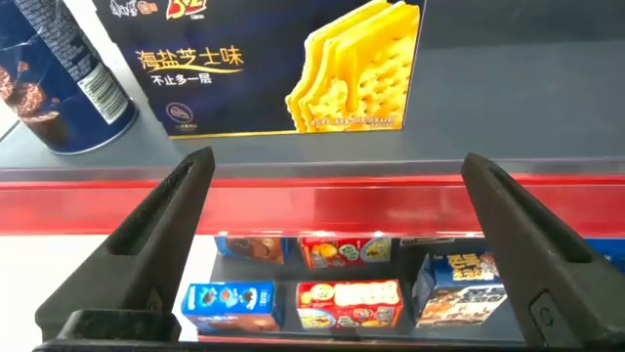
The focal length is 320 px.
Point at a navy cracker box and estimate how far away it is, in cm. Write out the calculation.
Pixel: (293, 68)
Opposite edges: (130, 69), (413, 69)
Size in pixels = 413 - 130 = 283 px
Physical size ≈ 16.7 cm
Distance = focal length * physical size / size in pixels = 320 * 16.7 / 283 = 18.9 cm
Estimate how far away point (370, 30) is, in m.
0.155
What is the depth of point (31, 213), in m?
0.226
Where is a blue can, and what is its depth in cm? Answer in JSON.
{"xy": [59, 88], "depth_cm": 19.0}
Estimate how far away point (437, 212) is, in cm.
20.2
